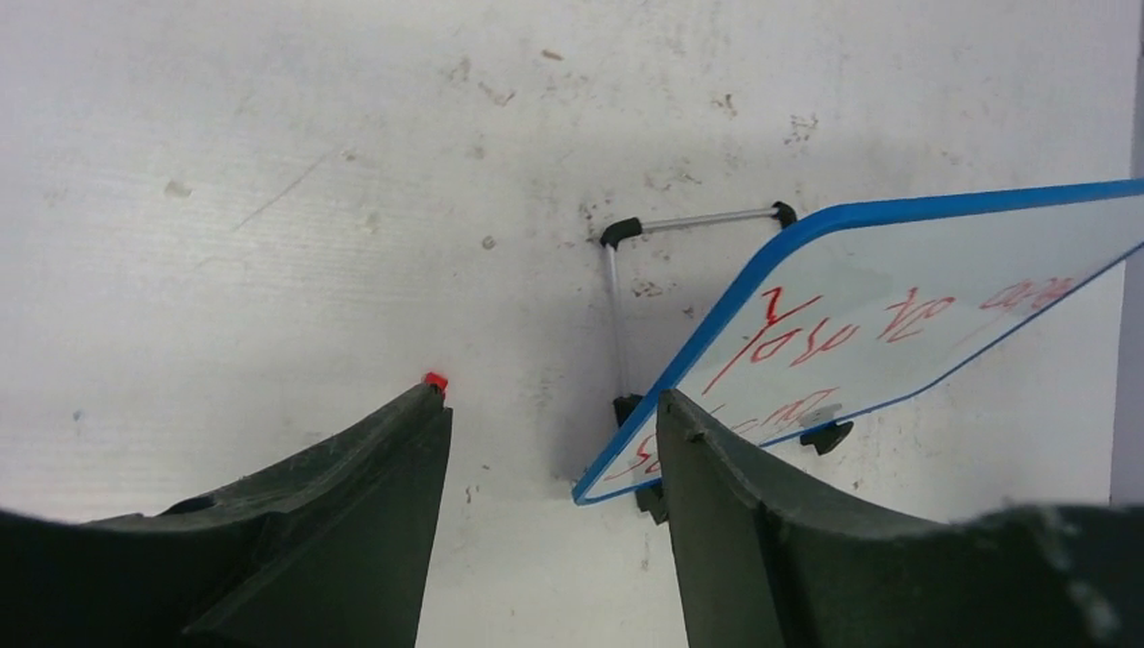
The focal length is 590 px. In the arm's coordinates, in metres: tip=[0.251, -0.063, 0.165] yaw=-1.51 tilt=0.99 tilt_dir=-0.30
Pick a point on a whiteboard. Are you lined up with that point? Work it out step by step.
Whiteboard: pixel (892, 284)
Where the gripper would land if lowered vertically: (409, 368)
Offset right in the picture ~ 0.136 m
Offset up in the picture ~ 0.036 m
Picture right, in the arm's axes = (cos(yaw), sin(yaw)) = (cos(-1.51), sin(-1.51)) = (0.061, -0.998)
Picture up, in the arm's axes = (-sin(yaw), cos(yaw)) = (0.998, 0.061)
Move = offset right * picture right + offset up * picture up = 0.136 * (0.061, -0.998) + 0.036 * (0.998, 0.061) = (0.044, -0.134) m
Goal = tip + move = (0.251, -0.063) + (0.044, -0.134) = (0.295, -0.197) m
Length of the move = sqrt(0.044**2 + (-0.134)**2) = 0.141 m
Lined up (within 0.02 m)? 0.141 >= 0.02, so no
